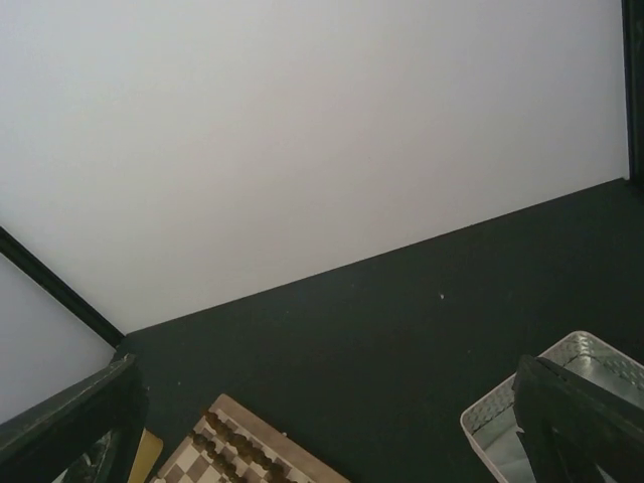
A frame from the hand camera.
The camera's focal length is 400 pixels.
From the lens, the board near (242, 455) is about 53.0 centimetres away.
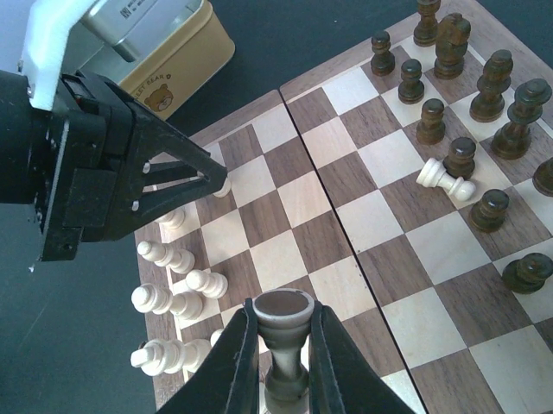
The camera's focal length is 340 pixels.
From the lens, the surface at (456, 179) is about 17.4 centimetres away.
